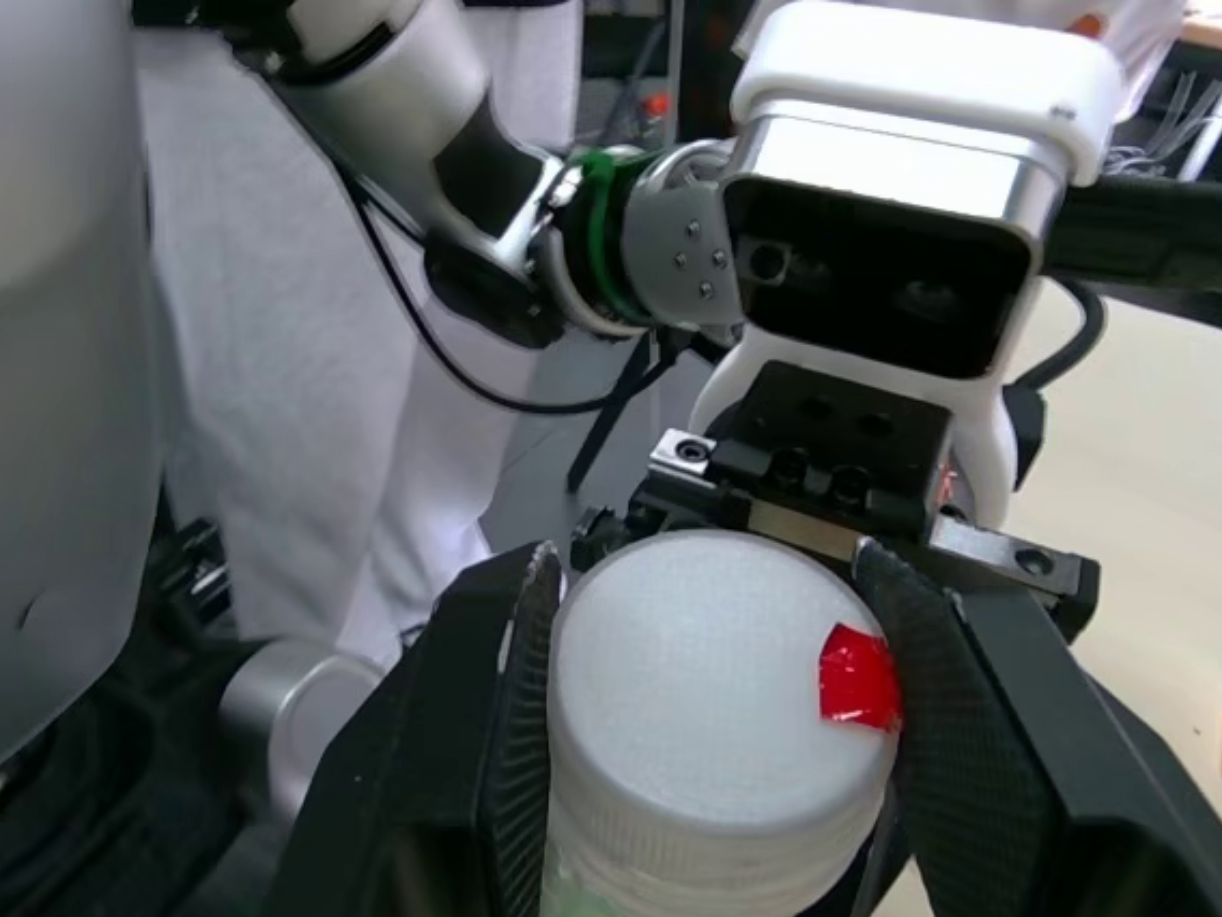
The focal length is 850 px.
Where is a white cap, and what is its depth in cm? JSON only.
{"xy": [713, 806], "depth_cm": 7.8}
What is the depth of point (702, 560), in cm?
9.9
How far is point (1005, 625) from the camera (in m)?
0.072
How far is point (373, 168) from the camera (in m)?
0.287
